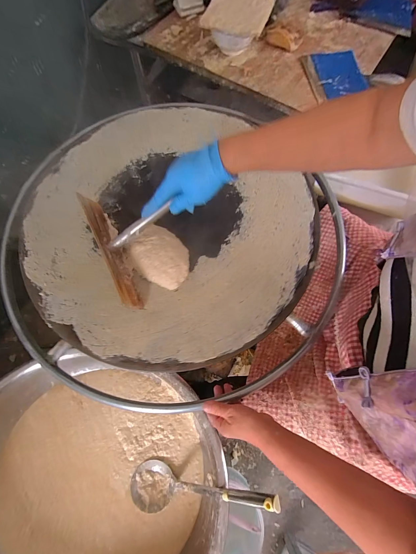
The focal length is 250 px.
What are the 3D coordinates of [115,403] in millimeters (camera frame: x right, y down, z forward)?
(-162, 229, 423)

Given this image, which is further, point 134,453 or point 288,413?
point 134,453

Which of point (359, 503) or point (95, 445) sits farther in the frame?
point (95, 445)

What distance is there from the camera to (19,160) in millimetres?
874

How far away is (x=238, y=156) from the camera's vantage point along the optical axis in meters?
0.360

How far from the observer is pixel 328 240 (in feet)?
2.020

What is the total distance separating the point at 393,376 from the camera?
0.702 ft

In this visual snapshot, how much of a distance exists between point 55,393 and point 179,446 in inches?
13.91

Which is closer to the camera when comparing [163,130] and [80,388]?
[80,388]

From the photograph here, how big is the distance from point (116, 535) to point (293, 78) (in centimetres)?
118.3

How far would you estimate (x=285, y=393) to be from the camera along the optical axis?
0.459 meters

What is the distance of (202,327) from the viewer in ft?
1.395

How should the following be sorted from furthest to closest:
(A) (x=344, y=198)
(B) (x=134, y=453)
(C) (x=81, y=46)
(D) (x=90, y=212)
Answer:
1. (C) (x=81, y=46)
2. (A) (x=344, y=198)
3. (B) (x=134, y=453)
4. (D) (x=90, y=212)

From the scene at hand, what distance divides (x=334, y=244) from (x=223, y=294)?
1.103ft

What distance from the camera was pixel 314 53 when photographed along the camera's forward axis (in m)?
0.696

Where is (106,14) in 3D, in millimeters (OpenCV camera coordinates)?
(-291, -758, 840)

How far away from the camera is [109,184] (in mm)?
553

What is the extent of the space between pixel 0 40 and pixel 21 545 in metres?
1.219

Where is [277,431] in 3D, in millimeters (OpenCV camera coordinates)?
(107, 237, 343)

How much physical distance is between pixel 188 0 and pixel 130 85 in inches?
14.17

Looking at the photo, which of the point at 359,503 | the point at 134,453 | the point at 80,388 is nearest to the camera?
the point at 359,503

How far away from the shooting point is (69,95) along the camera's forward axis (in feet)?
3.121

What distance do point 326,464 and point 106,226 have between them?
20.73 inches
